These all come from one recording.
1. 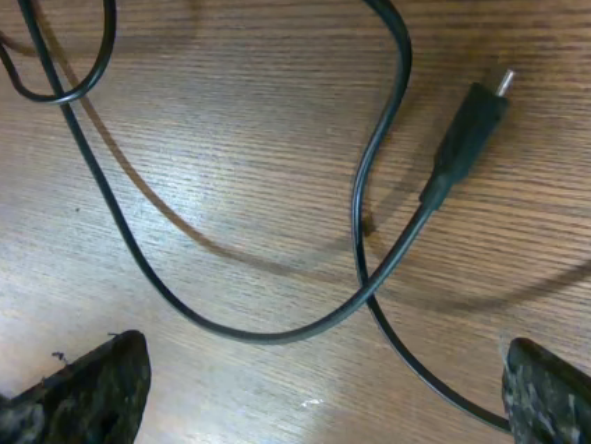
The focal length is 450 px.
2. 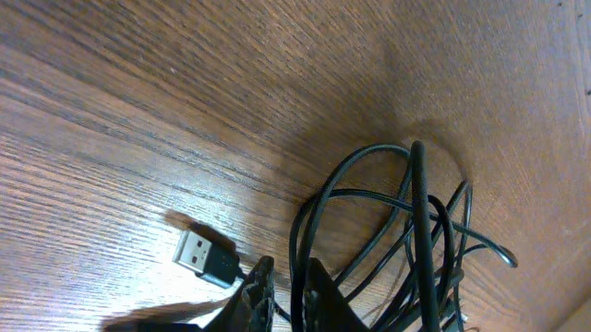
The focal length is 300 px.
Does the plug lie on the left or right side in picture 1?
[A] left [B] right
[B] right

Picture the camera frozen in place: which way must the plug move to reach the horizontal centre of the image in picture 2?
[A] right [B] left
[A] right

